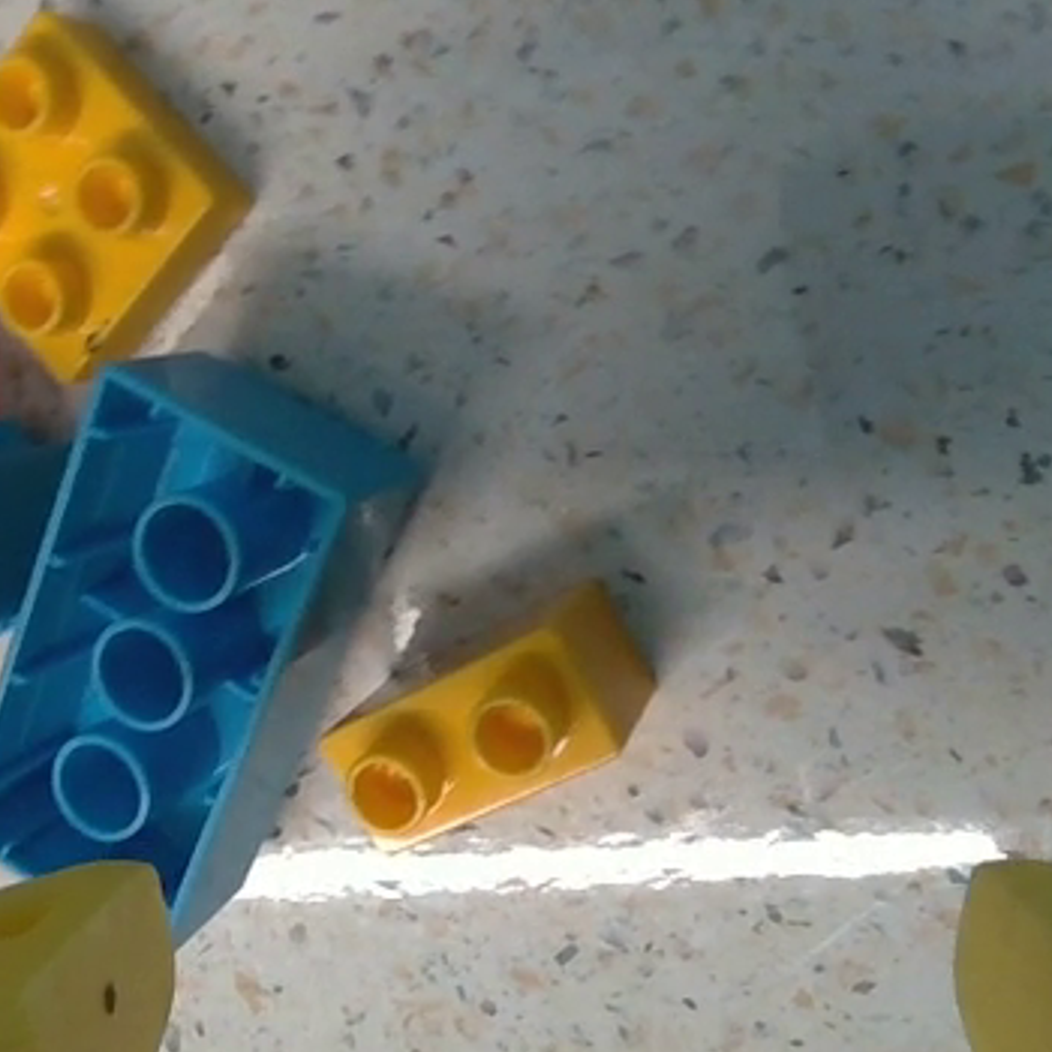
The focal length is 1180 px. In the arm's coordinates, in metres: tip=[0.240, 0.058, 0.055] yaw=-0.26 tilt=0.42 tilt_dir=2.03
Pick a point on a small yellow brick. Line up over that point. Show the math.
Small yellow brick: pixel (488, 722)
Where the gripper would land: (670, 718)
Error right in the picture ~ -0.016 m
Error up in the picture ~ 0.005 m
Picture right, in the arm's axes = (cos(yaw), sin(yaw)) = (cos(-0.26), sin(-0.26)) = (0.966, -0.257)
Picture up, in the arm's axes = (-sin(yaw), cos(yaw)) = (0.257, 0.966)
Move = error right * picture right + error up * picture up = -0.016 * (0.966, -0.257) + 0.005 * (0.257, 0.966) = (-0.014, 0.009) m
Target = tip + move = (0.240, 0.058) + (-0.014, 0.009) = (0.226, 0.067) m
Distance to move = sqrt((-0.014)**2 + 0.009**2) = 0.017 m
Lined up already (within 0.02 m)? 0.017 < 0.02, so yes
